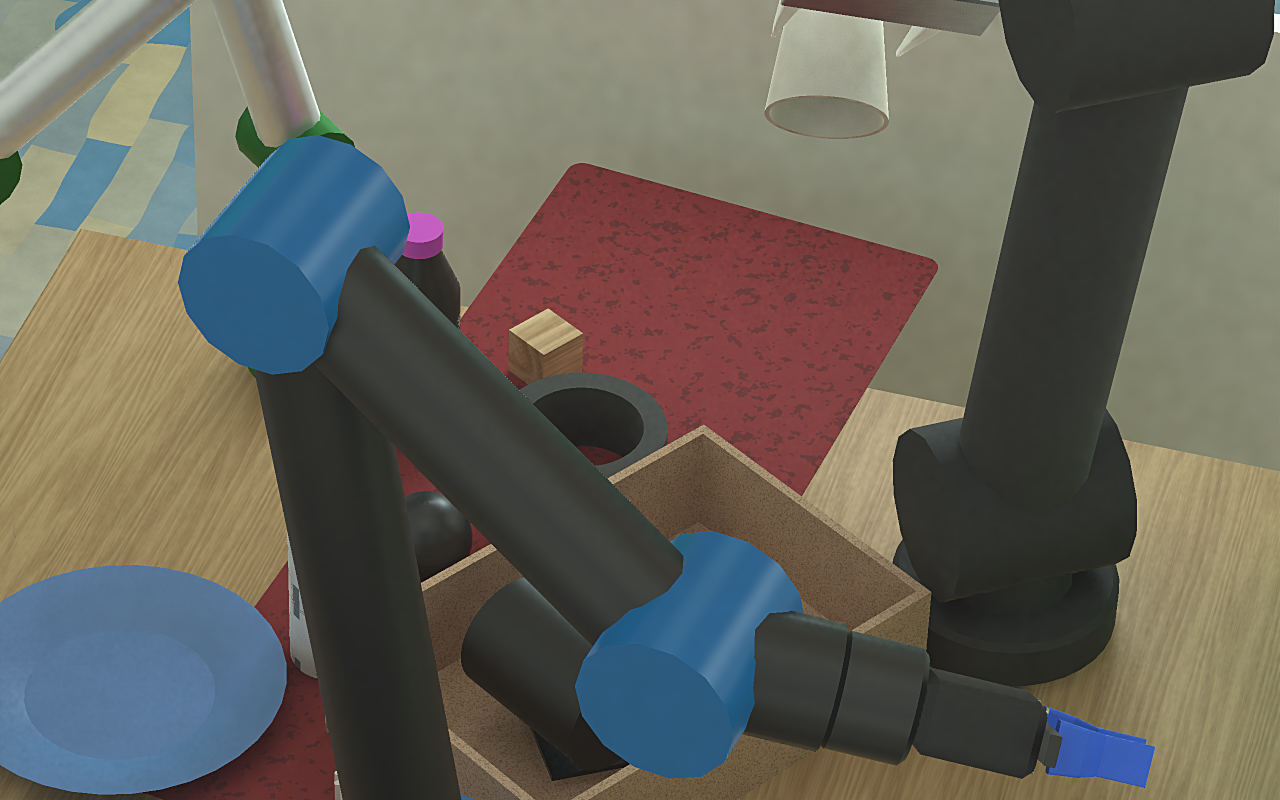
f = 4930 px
Please determine whether the spot at pixel (985, 783) is closer to the camera than the spot at pixel (540, 163). yes
I'm checking: the spot at pixel (1008, 750) further than 100 centimeters from the camera? yes
What's the range from the camera to the plate seen at (132, 679), in centimeters? No need to be exact. approximately 294 centimeters
Distance of the block seen at (544, 347) relative to the plate seen at (132, 679), in centimeters? No need to be exact. approximately 37 centimeters
What's the depth to the block seen at (544, 347), in centimeters? No need to be exact. approximately 315 centimeters
Need to know the nearer one: the spot at pixel (660, 550) or the spot at pixel (853, 174). the spot at pixel (660, 550)
